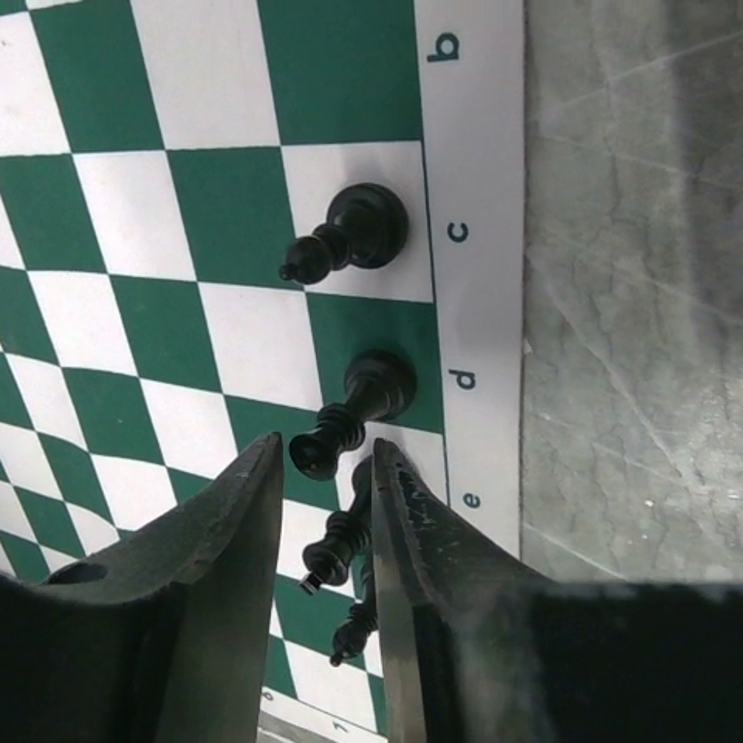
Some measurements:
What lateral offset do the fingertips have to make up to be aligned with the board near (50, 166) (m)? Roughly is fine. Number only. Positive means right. -0.09
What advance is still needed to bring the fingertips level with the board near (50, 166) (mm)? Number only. 93
